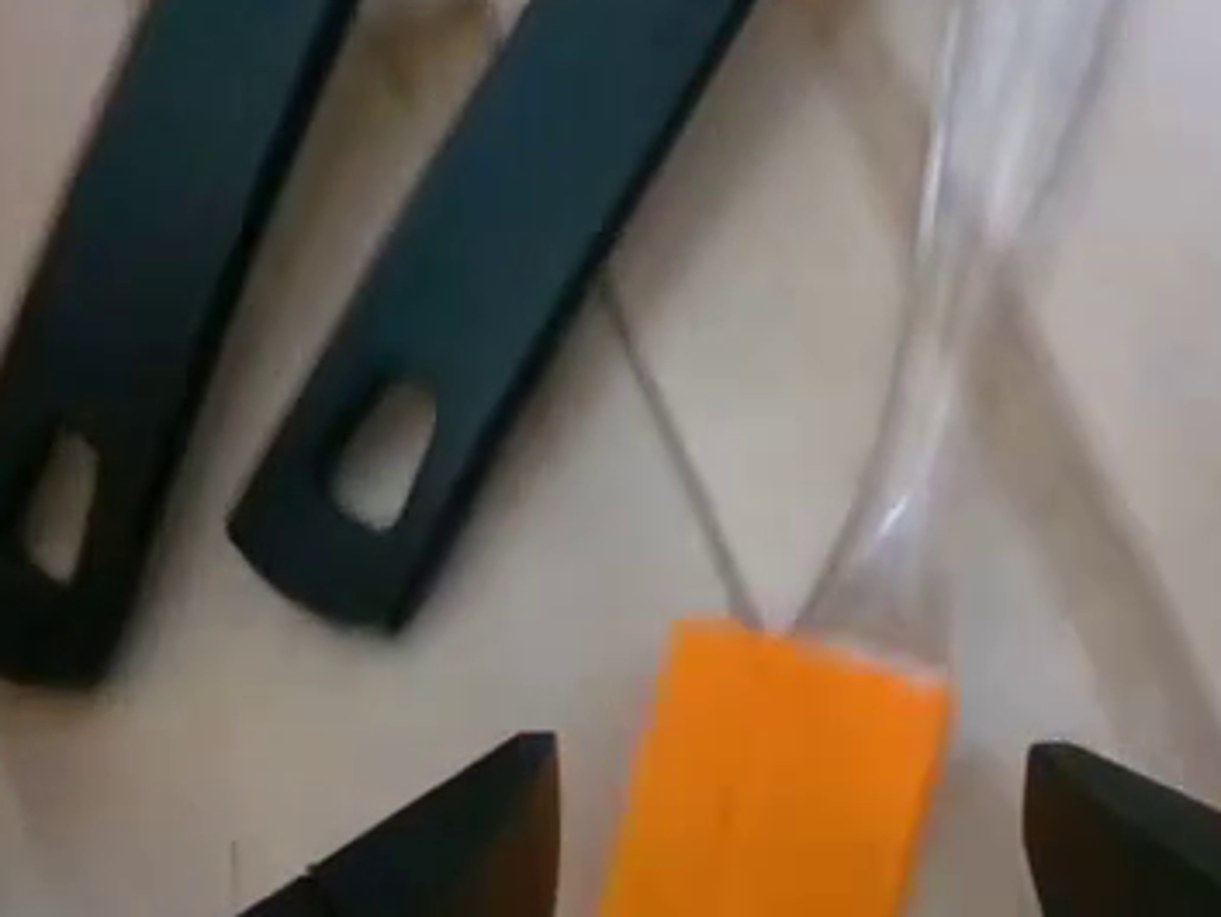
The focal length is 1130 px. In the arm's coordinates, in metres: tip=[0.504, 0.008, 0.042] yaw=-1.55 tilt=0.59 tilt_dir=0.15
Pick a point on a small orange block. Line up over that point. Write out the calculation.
Small orange block: pixel (755, 873)
Spot straight below the gripper: (798, 800)
Error right in the picture ≈ -0.004 m
Error up in the picture ≈ -0.008 m
Picture right, in the arm's axes = (cos(yaw), sin(yaw)) = (cos(-1.55), sin(-1.55)) = (0.021, -1.000)
Picture up, in the arm's axes = (-sin(yaw), cos(yaw)) = (1.000, 0.021)
Move = error right * picture right + error up * picture up = -0.004 * (0.021, -1.000) + (-0.008) * (1.000, 0.021) = (-0.008, 0.004) m
Goal = tip + move = (0.504, 0.008) + (-0.008, 0.004) = (0.496, 0.012) m
Distance to move = sqrt((-0.008)^2 + 0.004^2) = 0.009 m
Lined up to begin with (within 0.02 m)? 0.009 < 0.02, so yes
